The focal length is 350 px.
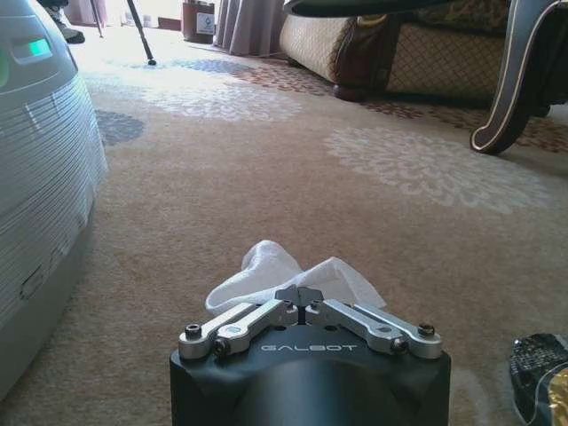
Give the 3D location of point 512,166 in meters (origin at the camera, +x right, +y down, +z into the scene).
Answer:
(0.510, -0.107, 0.755)

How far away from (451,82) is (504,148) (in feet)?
1.80

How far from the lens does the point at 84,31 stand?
6.809 feet

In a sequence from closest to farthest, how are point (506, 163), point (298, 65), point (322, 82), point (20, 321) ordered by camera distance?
point (20, 321) < point (506, 163) < point (322, 82) < point (298, 65)

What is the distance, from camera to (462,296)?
348mm

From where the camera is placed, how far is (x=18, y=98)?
196 millimetres

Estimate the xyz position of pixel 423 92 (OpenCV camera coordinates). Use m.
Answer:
(0.519, -0.442, 1.247)

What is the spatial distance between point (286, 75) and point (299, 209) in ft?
3.97

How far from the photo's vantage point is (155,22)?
3.12m

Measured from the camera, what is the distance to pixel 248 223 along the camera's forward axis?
0.42 meters

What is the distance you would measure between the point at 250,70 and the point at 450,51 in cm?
79.2

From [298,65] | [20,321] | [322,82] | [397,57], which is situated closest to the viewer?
[20,321]

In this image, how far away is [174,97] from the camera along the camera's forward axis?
0.94 m

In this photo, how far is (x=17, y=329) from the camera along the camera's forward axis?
188 millimetres

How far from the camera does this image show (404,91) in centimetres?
122.8

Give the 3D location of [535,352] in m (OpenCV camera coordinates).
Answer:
(0.184, 0.099, 0.248)

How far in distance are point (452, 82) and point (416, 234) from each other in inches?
40.69

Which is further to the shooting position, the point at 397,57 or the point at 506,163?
the point at 397,57

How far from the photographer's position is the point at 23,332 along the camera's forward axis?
0.19m

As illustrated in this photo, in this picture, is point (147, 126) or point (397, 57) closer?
point (147, 126)

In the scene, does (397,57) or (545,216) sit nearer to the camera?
(545,216)

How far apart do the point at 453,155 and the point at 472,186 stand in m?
0.18

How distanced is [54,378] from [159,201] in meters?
0.25
